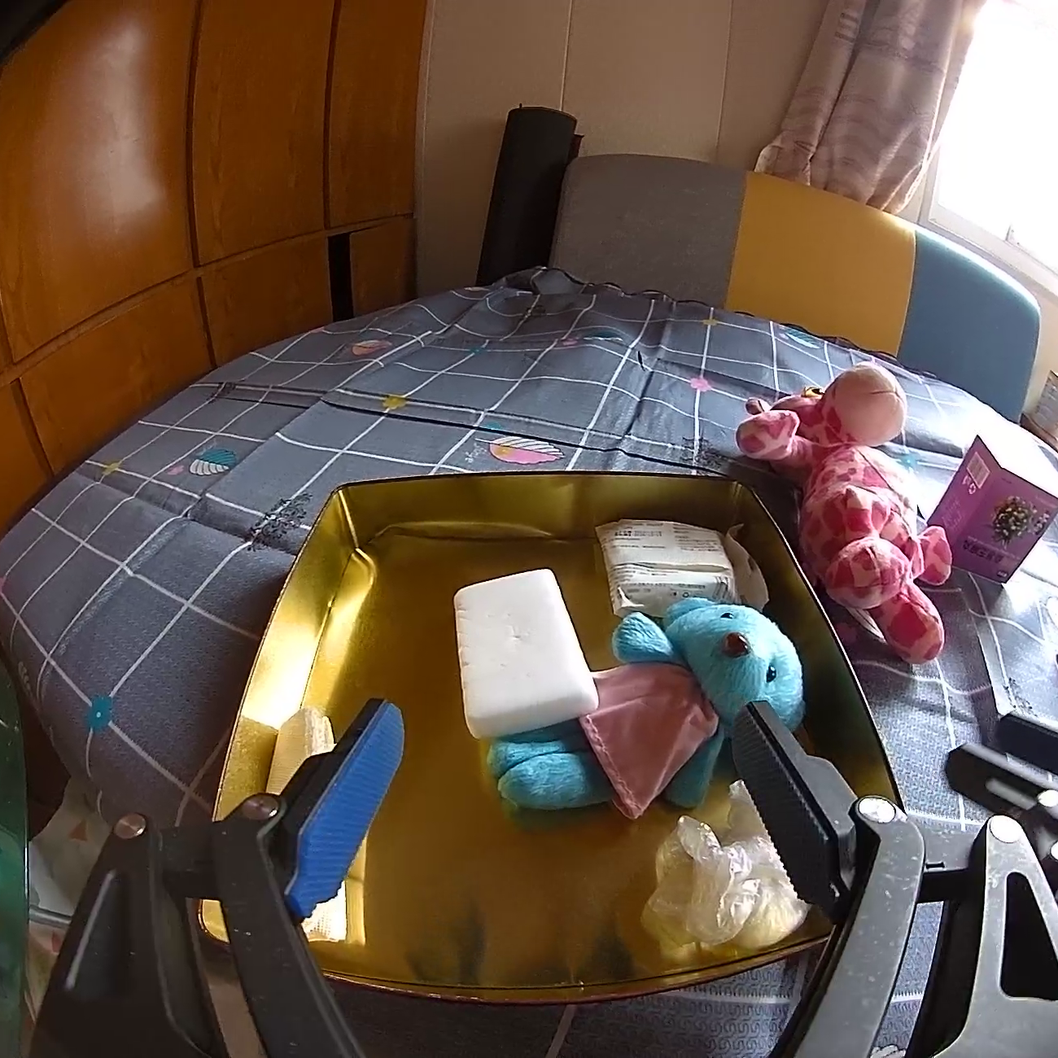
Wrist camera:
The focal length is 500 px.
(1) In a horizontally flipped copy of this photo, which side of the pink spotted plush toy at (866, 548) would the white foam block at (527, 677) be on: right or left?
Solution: right
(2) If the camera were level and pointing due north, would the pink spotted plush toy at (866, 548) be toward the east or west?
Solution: east
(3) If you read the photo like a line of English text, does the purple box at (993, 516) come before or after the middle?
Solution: after
